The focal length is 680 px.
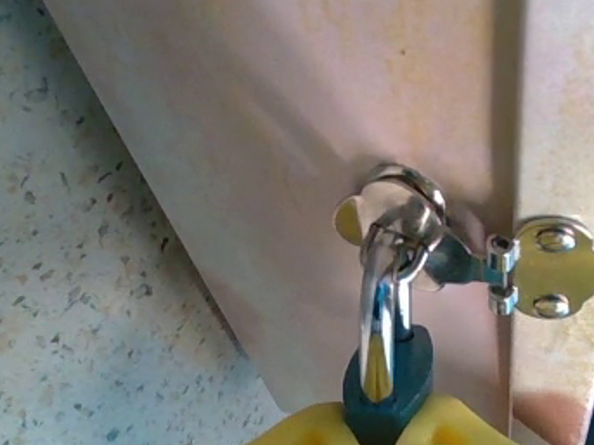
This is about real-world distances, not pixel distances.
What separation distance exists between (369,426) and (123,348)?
0.317ft

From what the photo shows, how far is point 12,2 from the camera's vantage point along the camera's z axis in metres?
0.12

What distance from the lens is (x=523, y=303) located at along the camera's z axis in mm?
90

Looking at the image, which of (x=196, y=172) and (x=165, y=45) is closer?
(x=165, y=45)

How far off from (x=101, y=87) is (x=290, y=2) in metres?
0.06

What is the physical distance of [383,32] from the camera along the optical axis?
0.232 ft

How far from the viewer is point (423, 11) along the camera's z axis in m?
0.07

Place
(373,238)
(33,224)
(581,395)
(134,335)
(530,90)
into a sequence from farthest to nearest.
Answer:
(134,335)
(33,224)
(581,395)
(373,238)
(530,90)

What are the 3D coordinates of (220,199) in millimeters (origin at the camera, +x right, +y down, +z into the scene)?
(-13, -4, 125)

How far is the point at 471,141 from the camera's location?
75 mm

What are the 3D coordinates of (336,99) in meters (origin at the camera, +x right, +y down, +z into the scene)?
(0.005, -0.015, 0.083)

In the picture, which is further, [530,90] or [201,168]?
[201,168]

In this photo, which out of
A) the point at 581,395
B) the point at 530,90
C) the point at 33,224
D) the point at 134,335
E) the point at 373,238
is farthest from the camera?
the point at 134,335

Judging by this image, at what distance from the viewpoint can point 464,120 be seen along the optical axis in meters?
0.07

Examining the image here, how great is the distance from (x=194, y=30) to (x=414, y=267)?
4.2 centimetres

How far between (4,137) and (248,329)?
0.245ft

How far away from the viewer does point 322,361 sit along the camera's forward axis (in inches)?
6.13

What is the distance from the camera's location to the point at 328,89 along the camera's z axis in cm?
8.3

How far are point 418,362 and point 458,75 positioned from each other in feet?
0.13

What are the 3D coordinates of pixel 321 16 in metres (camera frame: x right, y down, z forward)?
(0.003, -0.023, 0.074)

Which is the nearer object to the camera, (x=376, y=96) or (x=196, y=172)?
(x=376, y=96)

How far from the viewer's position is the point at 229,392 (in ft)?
0.69

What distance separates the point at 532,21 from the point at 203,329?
147mm
